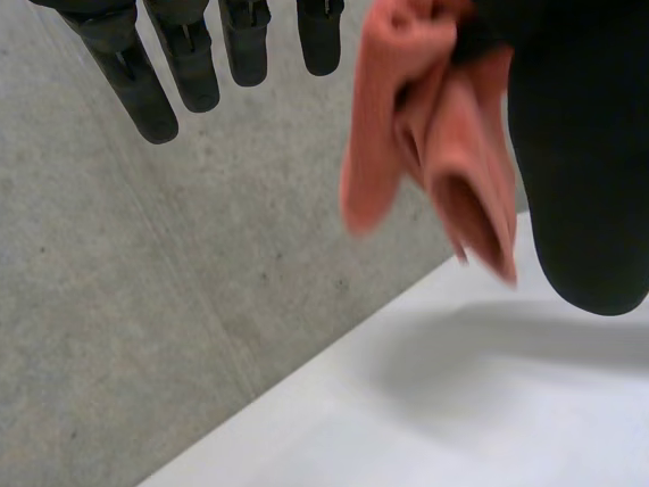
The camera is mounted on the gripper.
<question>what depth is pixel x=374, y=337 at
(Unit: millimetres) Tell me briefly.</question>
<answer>Maybe 669 mm.</answer>
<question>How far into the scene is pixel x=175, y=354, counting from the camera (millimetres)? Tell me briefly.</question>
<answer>Around 609 mm.</answer>
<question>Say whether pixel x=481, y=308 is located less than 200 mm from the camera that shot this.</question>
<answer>No</answer>
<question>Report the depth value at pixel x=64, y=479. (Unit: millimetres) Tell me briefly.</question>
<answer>Around 539 mm.</answer>
